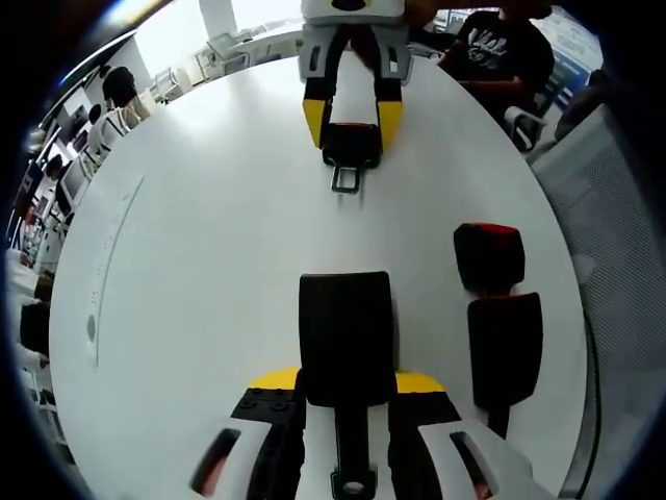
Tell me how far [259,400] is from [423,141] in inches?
9.93

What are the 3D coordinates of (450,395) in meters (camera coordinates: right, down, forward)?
(0.069, 0.085, 0.112)

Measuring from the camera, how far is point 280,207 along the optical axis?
169mm

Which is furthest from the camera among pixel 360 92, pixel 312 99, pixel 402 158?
pixel 360 92

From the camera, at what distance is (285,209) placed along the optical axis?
16.8 cm

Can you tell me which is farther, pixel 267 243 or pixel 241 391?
pixel 267 243

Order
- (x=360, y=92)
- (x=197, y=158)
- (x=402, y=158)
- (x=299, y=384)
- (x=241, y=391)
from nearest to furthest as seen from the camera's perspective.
(x=299, y=384) < (x=241, y=391) < (x=402, y=158) < (x=197, y=158) < (x=360, y=92)

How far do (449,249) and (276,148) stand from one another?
19.0cm

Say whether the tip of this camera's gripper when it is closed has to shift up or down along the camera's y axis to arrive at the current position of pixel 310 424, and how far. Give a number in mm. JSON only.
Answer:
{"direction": "down", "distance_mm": 42}

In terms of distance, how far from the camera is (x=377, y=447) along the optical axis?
0.334 ft

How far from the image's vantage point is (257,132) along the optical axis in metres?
0.215

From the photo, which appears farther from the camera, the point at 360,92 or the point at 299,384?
the point at 360,92

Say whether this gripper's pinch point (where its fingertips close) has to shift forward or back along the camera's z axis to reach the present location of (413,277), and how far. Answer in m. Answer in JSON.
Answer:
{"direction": "forward", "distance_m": 0.028}

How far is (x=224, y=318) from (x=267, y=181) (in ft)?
0.399

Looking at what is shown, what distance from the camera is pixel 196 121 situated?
0.845ft

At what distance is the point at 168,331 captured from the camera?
0.133 metres

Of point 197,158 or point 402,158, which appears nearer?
point 402,158

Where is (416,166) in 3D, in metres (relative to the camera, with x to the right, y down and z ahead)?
(0.068, -0.090, 0.182)

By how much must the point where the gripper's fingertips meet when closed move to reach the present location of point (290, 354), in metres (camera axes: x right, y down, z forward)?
(-0.036, -0.001, 0.012)

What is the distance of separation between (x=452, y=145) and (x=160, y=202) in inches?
13.39

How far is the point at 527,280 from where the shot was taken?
5.40 inches

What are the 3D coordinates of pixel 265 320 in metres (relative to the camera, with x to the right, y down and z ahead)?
(-0.051, 0.037, 0.136)

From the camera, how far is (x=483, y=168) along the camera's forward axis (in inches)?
7.22

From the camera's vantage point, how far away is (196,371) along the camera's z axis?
12.2 cm

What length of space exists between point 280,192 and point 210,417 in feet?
0.619

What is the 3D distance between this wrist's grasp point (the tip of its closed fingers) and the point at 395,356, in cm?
3.0

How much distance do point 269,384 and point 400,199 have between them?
0.510ft
